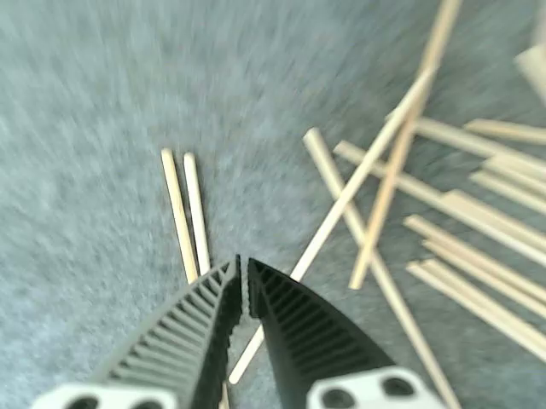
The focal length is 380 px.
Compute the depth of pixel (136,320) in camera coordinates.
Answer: Looks like 8.6 in.
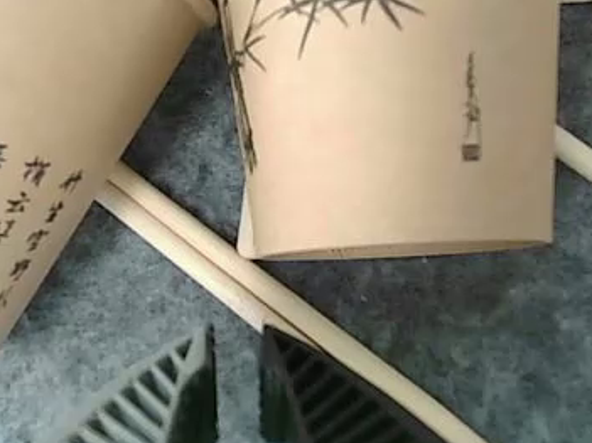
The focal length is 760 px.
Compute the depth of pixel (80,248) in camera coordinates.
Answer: Looks like 7.0 in.
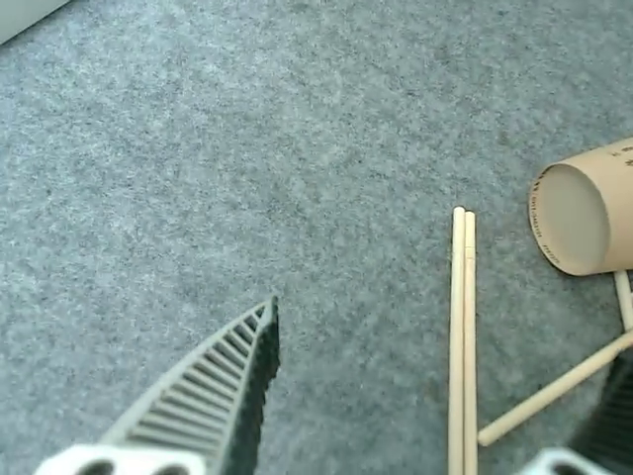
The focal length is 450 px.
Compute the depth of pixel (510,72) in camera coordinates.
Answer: Looks like 10.7 in.
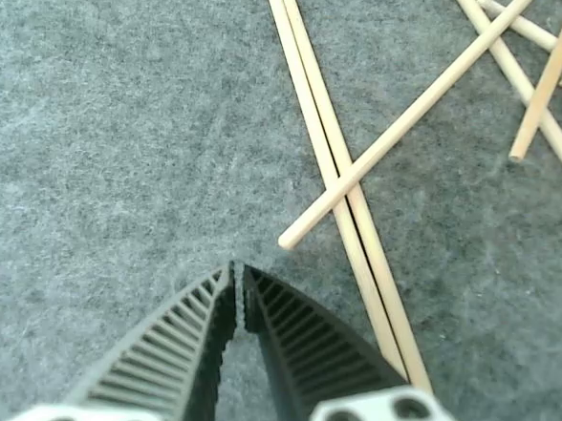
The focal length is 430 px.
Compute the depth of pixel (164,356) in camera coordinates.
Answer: Looks like 3.5 in.
